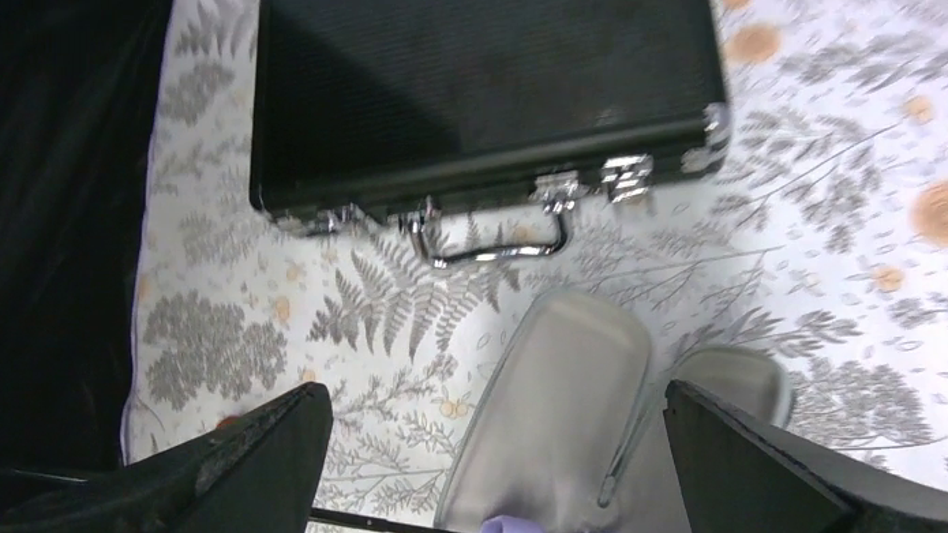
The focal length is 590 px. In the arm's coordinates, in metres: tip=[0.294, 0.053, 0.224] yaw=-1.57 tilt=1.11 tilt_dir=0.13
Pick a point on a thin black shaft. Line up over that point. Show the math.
Thin black shaft: at (403, 529)
Spot straight below the gripper: (590, 429)
Error right in the image ~ -0.091 m
Error up in the image ~ -0.053 m
Image right, in the arm's axes = (cos(yaw), sin(yaw)) = (cos(-1.57), sin(-1.57)) = (0.001, -1.000)
Image up, in the arm's axes = (-sin(yaw), cos(yaw)) = (1.000, 0.001)
Move = error right * image right + error up * image up = -0.091 * (0.001, -1.000) + (-0.053) * (1.000, 0.001) = (-0.053, 0.091) m
New position = tip + move = (0.294, 0.053) + (-0.053, 0.091) = (0.241, 0.144) m
Distance to move = sqrt((-0.053)**2 + 0.091**2) = 0.105 m
Lined up to begin with (within 0.02 m)? 0.105 >= 0.02, so no
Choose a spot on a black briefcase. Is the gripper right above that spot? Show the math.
Black briefcase: at (458, 100)
Spot straight below the gripper: (590, 429)
Error right in the image ~ -0.064 m
Error up in the image ~ 0.192 m
Image right, in the arm's axes = (cos(yaw), sin(yaw)) = (cos(-1.57), sin(-1.57)) = (0.001, -1.000)
Image up, in the arm's axes = (-sin(yaw), cos(yaw)) = (1.000, 0.001)
Move = error right * image right + error up * image up = -0.064 * (0.001, -1.000) + 0.192 * (1.000, 0.001) = (0.192, 0.064) m
New position = tip + move = (0.294, 0.053) + (0.192, 0.064) = (0.486, 0.117) m
Distance to move = sqrt(0.192**2 + 0.064**2) = 0.202 m
Lined up (within 0.02 m)? 0.202 >= 0.02, so no
